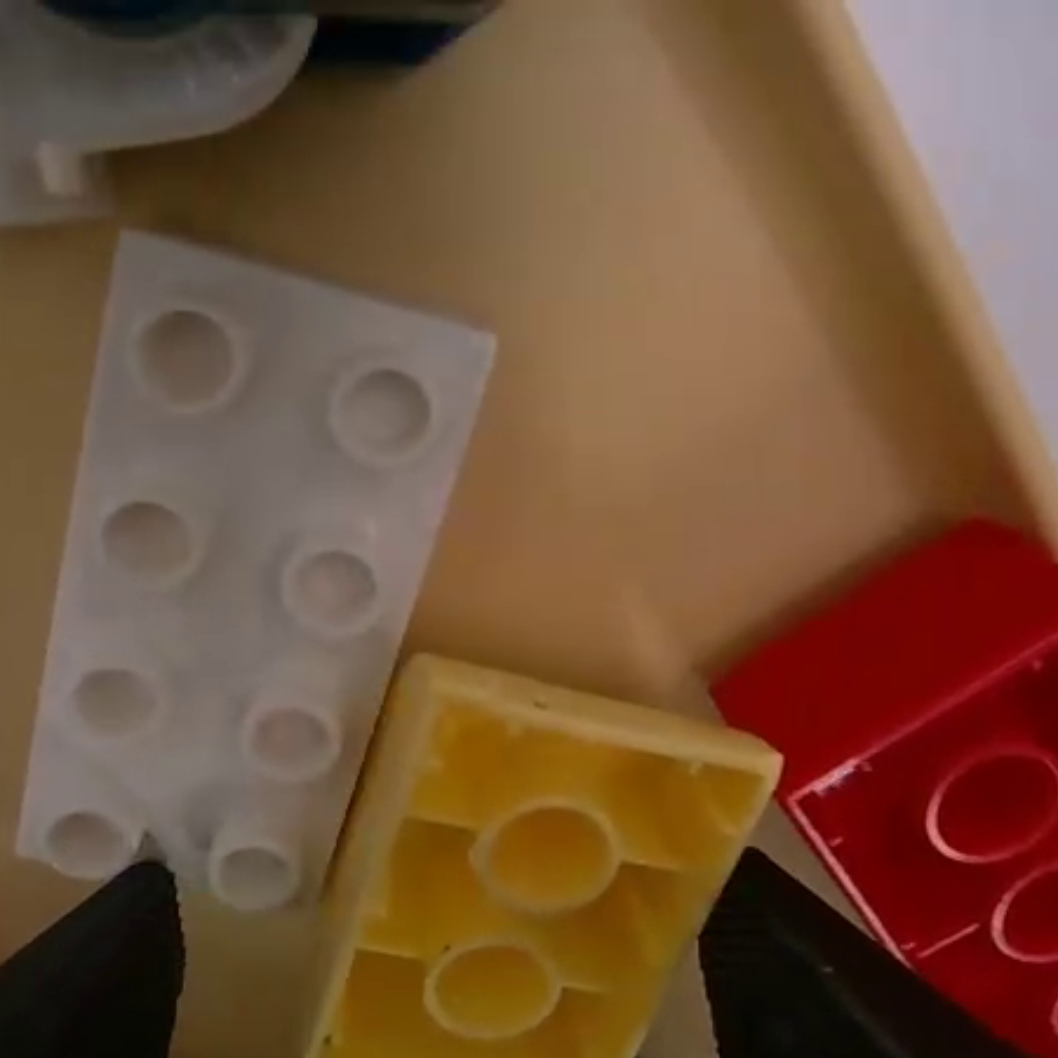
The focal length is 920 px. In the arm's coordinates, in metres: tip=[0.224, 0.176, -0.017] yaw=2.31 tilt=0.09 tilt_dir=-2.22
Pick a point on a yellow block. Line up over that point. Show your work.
Yellow block: pixel (497, 986)
Going straight down, the gripper lands at: (445, 906)
Gap right in the picture ~ 0.005 m
Gap up in the picture ~ 0.000 m
Picture right, in the arm's axes = (cos(yaw), sin(yaw)) = (cos(2.31), sin(2.31)) = (-0.674, 0.739)
Picture up, in the arm's axes = (-sin(yaw), cos(yaw)) = (-0.739, -0.674)
Move = gap right * picture right + gap up * picture up = 0.005 * (-0.674, 0.739) + 0.000 * (-0.739, -0.674) = (-0.003, 0.004) m
New position = tip + move = (0.224, 0.176) + (-0.003, 0.004) = (0.221, 0.180) m
Distance to move = sqrt((-0.003)**2 + 0.004**2) = 0.005 m
Lined up already (within 0.02 m)? 0.005 < 0.02, so yes
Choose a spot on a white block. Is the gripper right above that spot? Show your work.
White block: pixel (233, 553)
Going straight down, the gripper lands at: (445, 906)
Gap right in the picture ~ -0.019 m
Gap up in the picture ~ 0.039 m
Picture right, in the arm's axes = (cos(yaw), sin(yaw)) = (cos(2.31), sin(2.31)) = (-0.674, 0.739)
Picture up, in the arm's axes = (-sin(yaw), cos(yaw)) = (-0.739, -0.674)
Move = gap right * picture right + gap up * picture up = -0.019 * (-0.674, 0.739) + 0.039 * (-0.739, -0.674) = (-0.016, -0.040) m
New position = tip + move = (0.224, 0.176) + (-0.016, -0.040) = (0.208, 0.136) m
Distance to move = sqrt((-0.016)**2 + (-0.040)**2) = 0.043 m
Lined up (within 0.02 m)? 0.043 >= 0.02, so no
